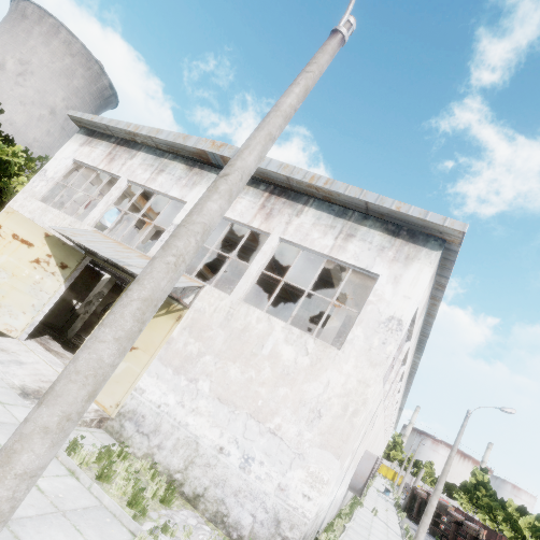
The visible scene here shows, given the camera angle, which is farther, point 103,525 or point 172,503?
point 172,503

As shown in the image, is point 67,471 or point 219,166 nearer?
point 67,471

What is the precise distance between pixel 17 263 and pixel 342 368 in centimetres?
1219

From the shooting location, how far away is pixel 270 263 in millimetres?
21763

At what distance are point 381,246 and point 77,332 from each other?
792 inches

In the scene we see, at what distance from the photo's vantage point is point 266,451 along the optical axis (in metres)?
8.72

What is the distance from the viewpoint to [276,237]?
12060mm

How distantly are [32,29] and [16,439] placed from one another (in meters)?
98.7

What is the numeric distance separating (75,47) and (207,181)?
8583 cm

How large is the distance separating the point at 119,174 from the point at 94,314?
10.8 m

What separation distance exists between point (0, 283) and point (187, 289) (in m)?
6.81

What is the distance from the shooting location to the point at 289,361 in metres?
9.72

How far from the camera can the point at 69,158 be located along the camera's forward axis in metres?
18.1

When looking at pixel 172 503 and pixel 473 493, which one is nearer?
pixel 172 503

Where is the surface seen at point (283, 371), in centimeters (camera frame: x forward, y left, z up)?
(963, -41, -292)

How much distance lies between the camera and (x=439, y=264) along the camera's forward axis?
36.4 ft

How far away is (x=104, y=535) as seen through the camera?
229 inches

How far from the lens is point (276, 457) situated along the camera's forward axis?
8558 mm

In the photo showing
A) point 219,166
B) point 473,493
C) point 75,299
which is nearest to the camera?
point 219,166

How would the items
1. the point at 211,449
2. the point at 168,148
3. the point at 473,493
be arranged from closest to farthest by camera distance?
the point at 211,449 < the point at 168,148 < the point at 473,493

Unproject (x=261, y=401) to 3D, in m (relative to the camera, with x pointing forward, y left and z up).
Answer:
(9.39, 0.20, -3.69)

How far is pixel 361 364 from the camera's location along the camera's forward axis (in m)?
9.07

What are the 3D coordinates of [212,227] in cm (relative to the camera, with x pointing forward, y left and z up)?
(452, 71, 53)
